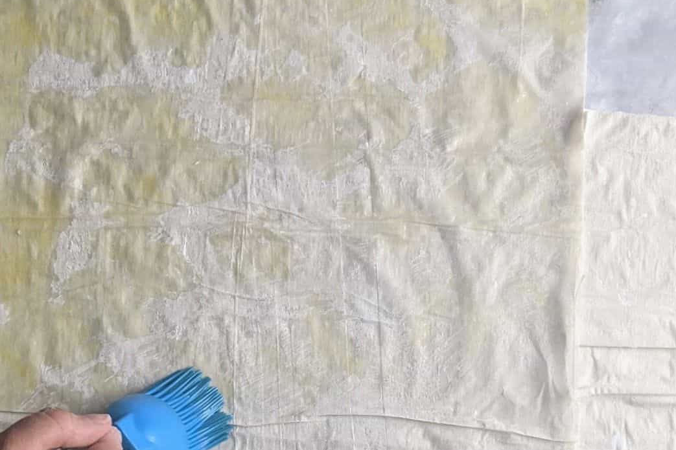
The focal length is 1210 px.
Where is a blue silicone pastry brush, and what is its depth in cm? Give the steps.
Position in the image: (171, 421)
Opposite edges: (124, 443), (223, 399)
Span in the image = √((223 − 124)² + (443 − 399)²) = 108 px
True span ≈ 6.3 cm
Depth = focal length × true span ÷ span in the image = 1210 × 6.3 ÷ 108 = 70.6 cm
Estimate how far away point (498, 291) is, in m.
0.733
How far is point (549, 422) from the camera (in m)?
0.727
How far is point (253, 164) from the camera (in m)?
0.739
